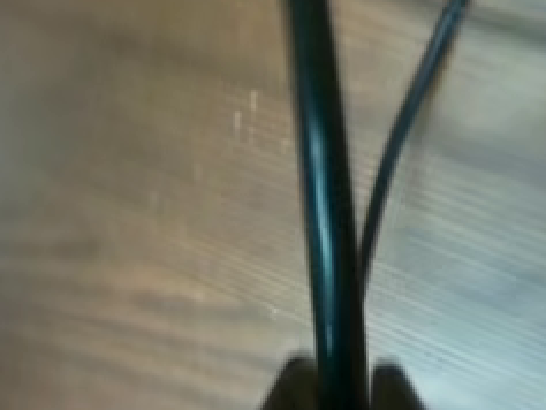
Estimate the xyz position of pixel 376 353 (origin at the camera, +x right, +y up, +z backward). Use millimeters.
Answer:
(38, -53, -274)

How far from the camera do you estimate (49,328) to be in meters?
0.351

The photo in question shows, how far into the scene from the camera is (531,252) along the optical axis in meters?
0.236

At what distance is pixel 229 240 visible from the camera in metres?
0.291

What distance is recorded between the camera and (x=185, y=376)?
321 mm

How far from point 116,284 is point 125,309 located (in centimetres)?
1.1

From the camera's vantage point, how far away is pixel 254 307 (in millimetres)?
294

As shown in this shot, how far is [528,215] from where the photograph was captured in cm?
23.2

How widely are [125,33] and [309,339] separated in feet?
0.442

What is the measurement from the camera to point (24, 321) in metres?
0.357

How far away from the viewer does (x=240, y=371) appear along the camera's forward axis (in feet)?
1.005

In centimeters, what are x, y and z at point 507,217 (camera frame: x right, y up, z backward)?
(7.6, -0.4, -23.6)

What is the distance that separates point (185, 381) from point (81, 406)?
0.202 feet

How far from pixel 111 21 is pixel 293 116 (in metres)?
0.083

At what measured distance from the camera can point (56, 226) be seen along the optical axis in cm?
33.1

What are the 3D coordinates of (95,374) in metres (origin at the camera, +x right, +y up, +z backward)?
(-0.075, -0.072, -0.345)

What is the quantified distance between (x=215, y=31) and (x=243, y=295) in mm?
101
